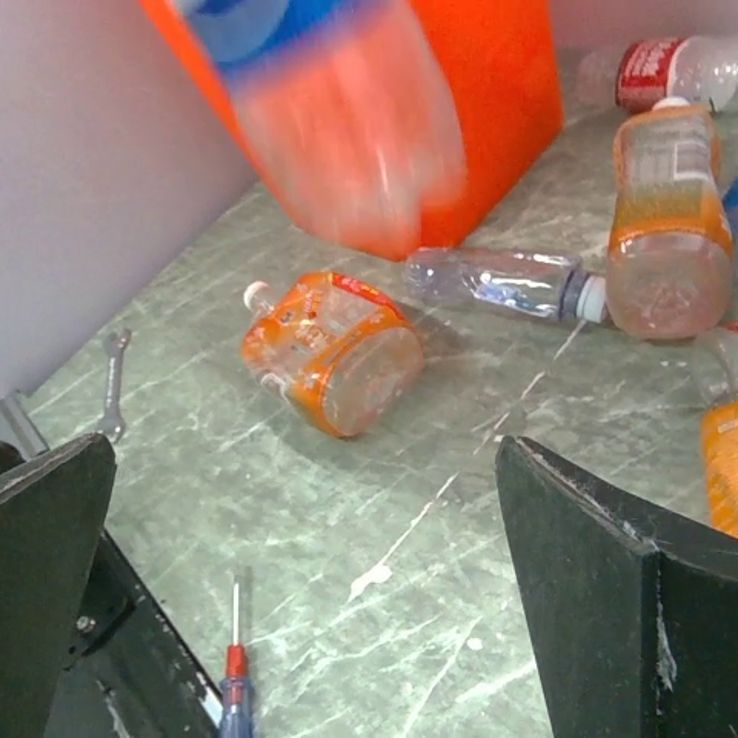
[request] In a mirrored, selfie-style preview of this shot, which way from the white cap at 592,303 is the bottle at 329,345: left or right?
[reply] Right
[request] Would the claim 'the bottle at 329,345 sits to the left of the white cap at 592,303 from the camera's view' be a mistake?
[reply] No
